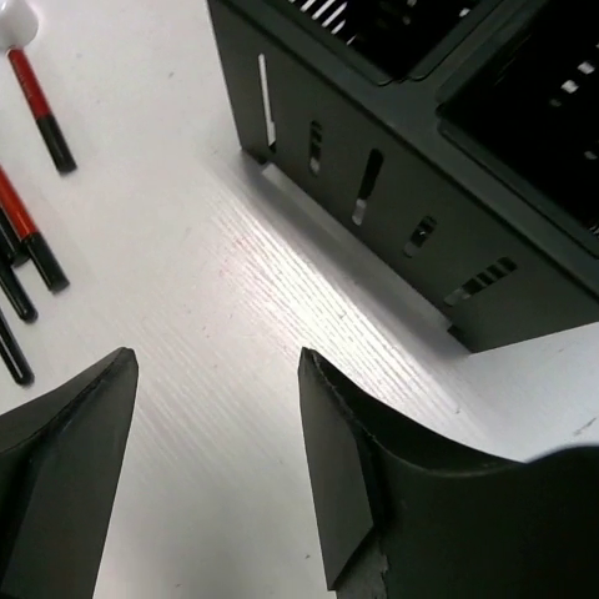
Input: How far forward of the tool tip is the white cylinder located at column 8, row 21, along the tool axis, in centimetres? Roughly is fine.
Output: 28 centimetres
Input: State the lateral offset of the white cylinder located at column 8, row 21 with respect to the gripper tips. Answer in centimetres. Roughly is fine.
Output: 15 centimetres to the left
